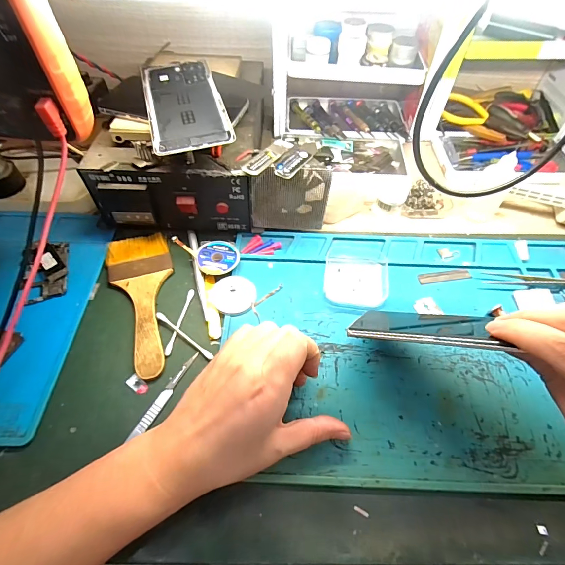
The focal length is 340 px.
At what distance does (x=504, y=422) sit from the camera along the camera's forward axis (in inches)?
10.62

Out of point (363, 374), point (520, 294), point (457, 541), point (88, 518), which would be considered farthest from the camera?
point (520, 294)

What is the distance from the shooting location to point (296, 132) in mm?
500

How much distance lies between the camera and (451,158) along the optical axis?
0.47 metres

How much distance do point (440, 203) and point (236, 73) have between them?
295mm

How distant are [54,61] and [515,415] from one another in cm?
42.5

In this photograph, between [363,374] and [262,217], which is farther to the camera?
[262,217]

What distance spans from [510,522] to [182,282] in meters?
0.33

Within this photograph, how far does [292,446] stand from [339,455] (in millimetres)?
42

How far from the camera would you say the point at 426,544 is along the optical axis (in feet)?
0.74

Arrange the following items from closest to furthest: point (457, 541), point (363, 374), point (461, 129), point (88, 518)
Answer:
point (88, 518) < point (457, 541) < point (363, 374) < point (461, 129)

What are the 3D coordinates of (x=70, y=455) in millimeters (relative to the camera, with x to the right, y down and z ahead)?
(-161, 131, 254)

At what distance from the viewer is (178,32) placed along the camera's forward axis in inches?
19.36

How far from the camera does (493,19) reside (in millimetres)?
424

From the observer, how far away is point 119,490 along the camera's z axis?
20.3cm

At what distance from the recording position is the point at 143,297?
330mm

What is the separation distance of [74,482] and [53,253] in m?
0.24

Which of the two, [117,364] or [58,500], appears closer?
[58,500]

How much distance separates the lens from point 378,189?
43.6 centimetres

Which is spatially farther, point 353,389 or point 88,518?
point 353,389

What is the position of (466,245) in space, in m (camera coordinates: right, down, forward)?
(0.209, -0.042, 0.381)

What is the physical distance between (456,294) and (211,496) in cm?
28.7

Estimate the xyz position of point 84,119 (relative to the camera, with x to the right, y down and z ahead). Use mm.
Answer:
(-149, -123, 253)
